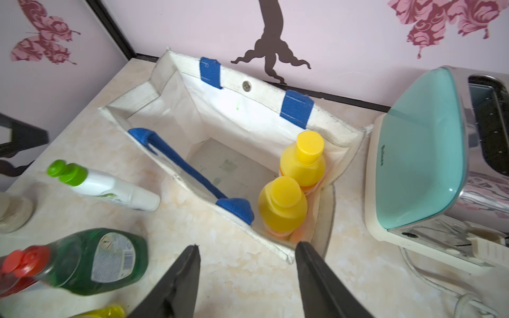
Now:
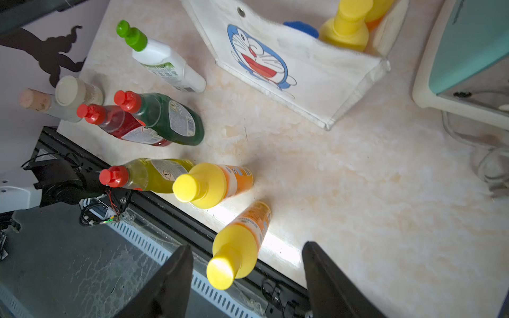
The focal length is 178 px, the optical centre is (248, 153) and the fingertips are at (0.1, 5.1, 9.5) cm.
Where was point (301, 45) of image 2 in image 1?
[237, 221]
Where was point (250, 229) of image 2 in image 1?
out of view
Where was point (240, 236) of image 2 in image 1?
out of view
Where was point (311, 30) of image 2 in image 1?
[246, 212]
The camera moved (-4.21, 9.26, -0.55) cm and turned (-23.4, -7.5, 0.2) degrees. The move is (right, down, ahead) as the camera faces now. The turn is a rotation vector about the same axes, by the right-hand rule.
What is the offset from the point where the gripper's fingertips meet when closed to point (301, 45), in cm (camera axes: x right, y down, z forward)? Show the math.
Same point in image 1: (237, 221)
Lens distortion: small, but non-square pixels can throw off triangulation
Estimated depth ≈ 19.0 cm
Right of the camera ≈ 5.7 cm
Down from the camera ≈ -10.7 cm
Offset = (right, down, depth) − fingertips = (5.7, -10.7, 19.0) − (0.1, 5.1, 9.5) = (5.6, -15.8, 9.5) cm
Would the fingertips close on that exact spot? no
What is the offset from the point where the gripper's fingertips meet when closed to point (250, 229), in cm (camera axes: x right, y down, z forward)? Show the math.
Same point in image 1: out of view, so can't triangulate
Estimated depth ≈ 22.3 cm
Right of the camera ≈ 0.3 cm
Down from the camera ≈ 9.0 cm
Offset = (right, down, depth) − fingertips = (0.3, 9.0, 22.3) − (0.1, 5.1, 9.5) = (0.2, 3.9, 12.8) cm
Would the fingertips close on that exact spot? no
